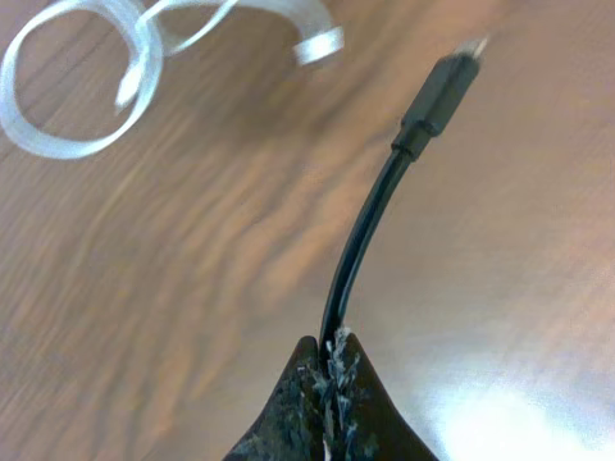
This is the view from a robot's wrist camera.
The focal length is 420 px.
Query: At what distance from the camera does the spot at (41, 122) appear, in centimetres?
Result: about 27.4 centimetres
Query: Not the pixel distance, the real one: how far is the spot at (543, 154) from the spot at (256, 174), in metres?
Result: about 0.161 metres
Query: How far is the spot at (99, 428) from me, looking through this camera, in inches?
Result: about 10.2 inches
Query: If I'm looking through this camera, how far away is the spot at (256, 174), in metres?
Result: about 0.248 metres
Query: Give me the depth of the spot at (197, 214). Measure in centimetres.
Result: about 25.4 centimetres
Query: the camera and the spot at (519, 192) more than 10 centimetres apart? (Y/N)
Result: Y
